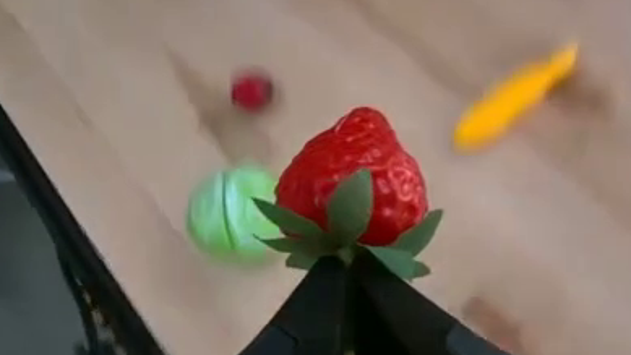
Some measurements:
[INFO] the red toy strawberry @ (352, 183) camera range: 107 millimetres
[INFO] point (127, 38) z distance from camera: 351 millimetres
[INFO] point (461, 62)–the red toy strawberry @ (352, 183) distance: 182 millimetres
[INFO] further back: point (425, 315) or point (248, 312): point (248, 312)
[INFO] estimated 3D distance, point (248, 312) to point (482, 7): 199 millimetres
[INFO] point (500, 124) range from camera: 248 millimetres
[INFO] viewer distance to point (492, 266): 241 millimetres
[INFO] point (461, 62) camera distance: 266 millimetres
